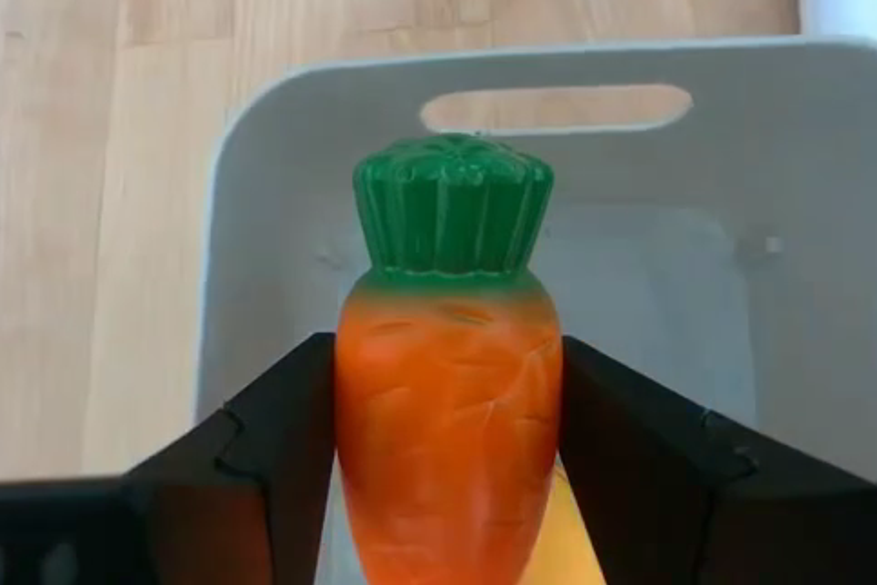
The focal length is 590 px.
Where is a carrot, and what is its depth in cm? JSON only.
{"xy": [451, 333], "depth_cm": 8.5}
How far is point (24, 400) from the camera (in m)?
0.196
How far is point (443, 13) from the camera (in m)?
0.197
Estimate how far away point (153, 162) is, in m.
0.204
